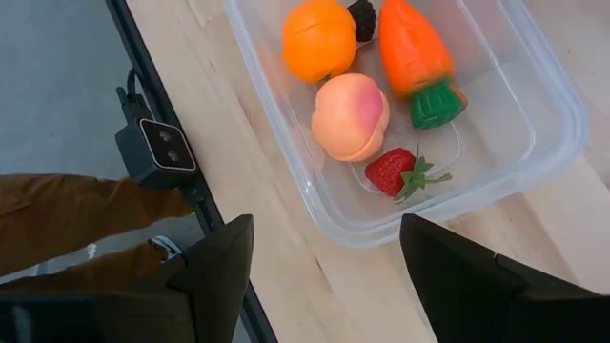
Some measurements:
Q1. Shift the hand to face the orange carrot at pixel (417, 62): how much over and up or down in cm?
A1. 6.0 cm to the right, 5.3 cm up

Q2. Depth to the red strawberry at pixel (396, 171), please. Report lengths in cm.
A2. 19.6 cm

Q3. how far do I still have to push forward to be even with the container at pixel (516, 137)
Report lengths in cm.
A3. 10.4 cm

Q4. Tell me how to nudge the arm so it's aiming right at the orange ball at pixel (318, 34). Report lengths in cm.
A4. 0.1 cm to the left, 6.9 cm up

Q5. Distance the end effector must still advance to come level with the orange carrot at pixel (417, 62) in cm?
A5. 10.6 cm

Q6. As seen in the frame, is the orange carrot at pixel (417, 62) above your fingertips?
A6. yes

